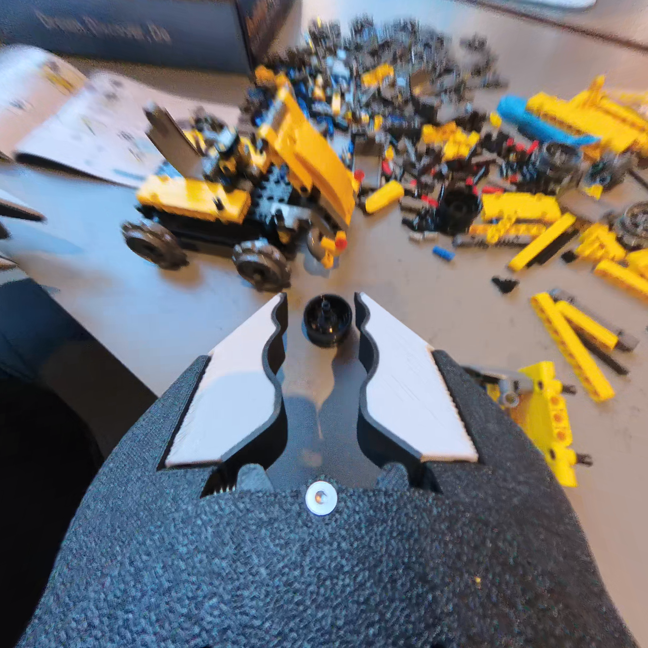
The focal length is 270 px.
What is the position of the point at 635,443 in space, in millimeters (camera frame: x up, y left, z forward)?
(-67, -175, 153)

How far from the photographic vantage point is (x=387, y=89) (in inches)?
10.48

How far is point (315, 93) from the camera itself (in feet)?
0.90

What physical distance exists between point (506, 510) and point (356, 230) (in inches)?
7.79

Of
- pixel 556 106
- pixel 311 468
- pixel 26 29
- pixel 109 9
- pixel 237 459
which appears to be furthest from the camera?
pixel 26 29

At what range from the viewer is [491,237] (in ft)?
0.66

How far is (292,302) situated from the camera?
194 millimetres

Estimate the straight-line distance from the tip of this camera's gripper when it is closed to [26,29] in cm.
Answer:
48.7

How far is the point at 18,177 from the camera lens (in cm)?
24.7

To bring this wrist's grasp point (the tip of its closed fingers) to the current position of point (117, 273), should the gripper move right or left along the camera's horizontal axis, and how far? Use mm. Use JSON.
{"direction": "left", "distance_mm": 155}

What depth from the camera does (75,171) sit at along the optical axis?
249 mm

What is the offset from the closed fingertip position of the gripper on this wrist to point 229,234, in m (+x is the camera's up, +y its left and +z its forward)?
(0.048, 0.065, 0.036)

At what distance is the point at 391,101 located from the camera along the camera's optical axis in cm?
26.4

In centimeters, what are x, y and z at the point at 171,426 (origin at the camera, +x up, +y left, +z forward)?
(-2.6, 3.9, 6.9)

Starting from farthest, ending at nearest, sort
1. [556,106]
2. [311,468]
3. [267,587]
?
[556,106]
[311,468]
[267,587]

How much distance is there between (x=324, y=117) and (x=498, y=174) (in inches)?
6.70

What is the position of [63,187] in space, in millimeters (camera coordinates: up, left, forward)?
(122, 231, 242)

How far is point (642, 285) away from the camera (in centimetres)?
18.3

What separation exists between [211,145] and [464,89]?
0.908 ft

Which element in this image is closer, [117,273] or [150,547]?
[150,547]

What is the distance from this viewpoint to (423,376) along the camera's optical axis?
85 millimetres

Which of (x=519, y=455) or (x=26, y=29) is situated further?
(x=26, y=29)

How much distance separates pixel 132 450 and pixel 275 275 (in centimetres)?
12.8

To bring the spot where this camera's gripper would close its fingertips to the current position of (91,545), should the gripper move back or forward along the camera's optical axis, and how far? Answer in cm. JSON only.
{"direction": "back", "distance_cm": 10.4}

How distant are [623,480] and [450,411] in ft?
0.52

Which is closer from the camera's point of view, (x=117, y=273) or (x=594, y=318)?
(x=594, y=318)

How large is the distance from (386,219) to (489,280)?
0.09 metres
